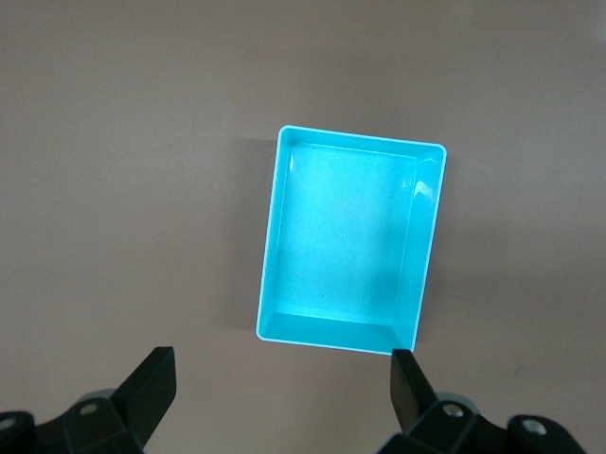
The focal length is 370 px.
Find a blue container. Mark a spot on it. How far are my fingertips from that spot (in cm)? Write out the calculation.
Where the fingertips would meet: pixel (282, 369), depth ≈ 16.4 cm
Blue container: pixel (350, 237), depth ≈ 63.8 cm
Ahead = object depth − fingertip depth = 63.8 − 16.4 = 47.4 cm
Right of the fingertips ≈ 8.8 cm
Down from the fingertips ≈ -5.0 cm
Distance = √(ahead² + right² + down²) = √(47.4² + 8.8² + (-5.0)²) = 48.5 cm
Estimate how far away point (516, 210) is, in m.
0.631
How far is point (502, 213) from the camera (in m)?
0.632
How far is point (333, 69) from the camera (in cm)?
60.6
